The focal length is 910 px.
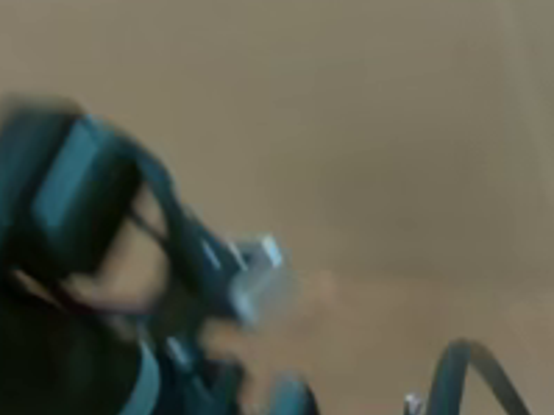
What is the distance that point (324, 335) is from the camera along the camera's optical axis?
83.8 centimetres

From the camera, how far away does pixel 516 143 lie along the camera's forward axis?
0.670 metres

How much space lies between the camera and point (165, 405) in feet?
1.388

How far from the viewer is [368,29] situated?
25.46 inches

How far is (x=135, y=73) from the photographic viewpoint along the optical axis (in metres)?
0.800

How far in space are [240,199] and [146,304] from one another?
42.0 cm

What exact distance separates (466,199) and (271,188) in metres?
0.189

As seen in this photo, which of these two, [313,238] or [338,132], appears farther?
[313,238]

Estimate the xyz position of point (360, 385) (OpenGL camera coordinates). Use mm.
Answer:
(74, -150, -778)

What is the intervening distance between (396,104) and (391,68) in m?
0.037

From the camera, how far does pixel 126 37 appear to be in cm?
77.1

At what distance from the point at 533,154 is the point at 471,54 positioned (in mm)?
101

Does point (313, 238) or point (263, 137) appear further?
point (313, 238)

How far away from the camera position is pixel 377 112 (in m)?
0.709

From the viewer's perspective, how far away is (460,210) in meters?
0.752

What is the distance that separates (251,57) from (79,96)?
20.9 cm

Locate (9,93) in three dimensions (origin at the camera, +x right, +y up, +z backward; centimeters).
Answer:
(-24.6, 11.1, -90.7)

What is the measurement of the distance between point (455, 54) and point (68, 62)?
36.7cm

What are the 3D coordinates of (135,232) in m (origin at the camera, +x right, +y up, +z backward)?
(-0.058, -0.010, -0.409)

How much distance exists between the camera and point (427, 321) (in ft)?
2.603
